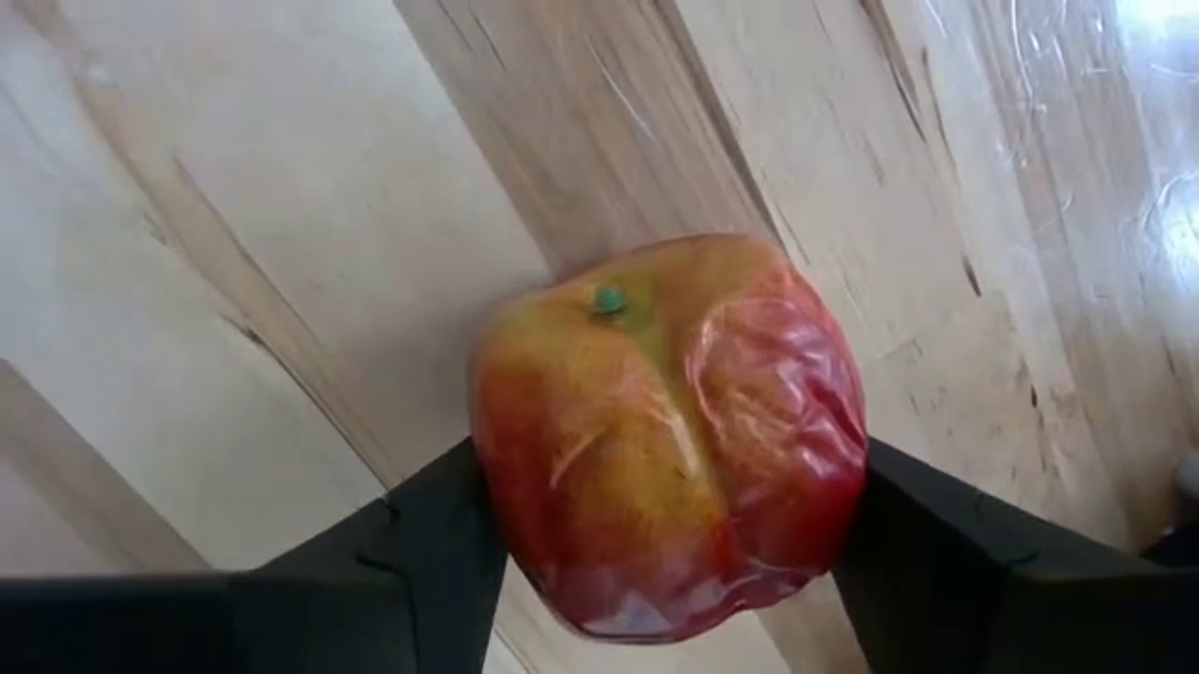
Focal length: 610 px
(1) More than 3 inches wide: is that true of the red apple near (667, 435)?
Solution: nope
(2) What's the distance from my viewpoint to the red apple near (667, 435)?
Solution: approx. 7.5 centimeters
